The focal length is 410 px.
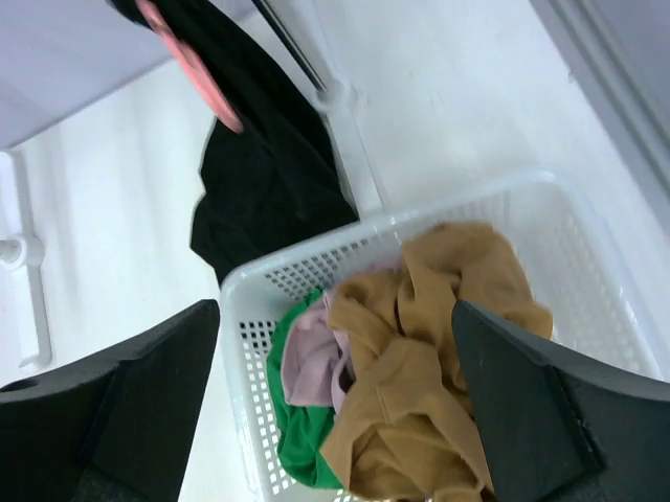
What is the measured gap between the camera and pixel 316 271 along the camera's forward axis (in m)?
0.41

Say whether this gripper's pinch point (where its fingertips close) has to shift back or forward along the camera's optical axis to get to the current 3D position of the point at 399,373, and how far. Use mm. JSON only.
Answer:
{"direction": "forward", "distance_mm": 142}

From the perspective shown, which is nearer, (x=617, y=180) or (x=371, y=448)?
(x=371, y=448)

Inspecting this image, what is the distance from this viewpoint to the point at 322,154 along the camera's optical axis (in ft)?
1.58

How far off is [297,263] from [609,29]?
45.7 centimetres

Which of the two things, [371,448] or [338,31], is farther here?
[338,31]

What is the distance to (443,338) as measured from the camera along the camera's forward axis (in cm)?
30.3

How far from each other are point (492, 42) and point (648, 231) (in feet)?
0.92

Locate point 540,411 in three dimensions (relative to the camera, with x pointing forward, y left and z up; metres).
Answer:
(0.085, -0.042, -0.033)

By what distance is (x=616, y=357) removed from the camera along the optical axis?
34.6 cm

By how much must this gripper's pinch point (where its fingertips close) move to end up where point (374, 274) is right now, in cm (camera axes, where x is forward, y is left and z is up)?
(22.6, -3.4, 0.2)

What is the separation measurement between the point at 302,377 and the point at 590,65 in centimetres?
47.9

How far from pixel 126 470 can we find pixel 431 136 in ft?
1.56

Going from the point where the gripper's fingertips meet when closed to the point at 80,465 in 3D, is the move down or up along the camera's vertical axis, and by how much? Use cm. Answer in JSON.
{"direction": "down", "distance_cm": 1.7}

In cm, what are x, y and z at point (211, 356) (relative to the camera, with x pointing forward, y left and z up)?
(14.2, 4.4, -3.5)

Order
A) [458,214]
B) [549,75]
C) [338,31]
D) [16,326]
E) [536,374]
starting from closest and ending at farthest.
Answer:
[536,374] → [458,214] → [549,75] → [338,31] → [16,326]

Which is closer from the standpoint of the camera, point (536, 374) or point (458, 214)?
point (536, 374)

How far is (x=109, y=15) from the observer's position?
54.0cm

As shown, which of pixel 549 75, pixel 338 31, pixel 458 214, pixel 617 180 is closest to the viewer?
pixel 458 214

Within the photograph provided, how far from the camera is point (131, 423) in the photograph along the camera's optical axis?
8.6 cm

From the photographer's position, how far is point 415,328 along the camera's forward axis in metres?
0.32

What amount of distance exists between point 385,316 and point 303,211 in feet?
0.48

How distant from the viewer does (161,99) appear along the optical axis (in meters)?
0.62

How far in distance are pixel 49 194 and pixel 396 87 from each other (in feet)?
1.84

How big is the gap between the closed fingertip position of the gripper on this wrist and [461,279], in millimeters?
197

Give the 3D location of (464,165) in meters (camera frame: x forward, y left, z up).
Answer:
(0.475, -0.145, 0.104)

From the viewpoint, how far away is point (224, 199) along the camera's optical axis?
53.4 centimetres
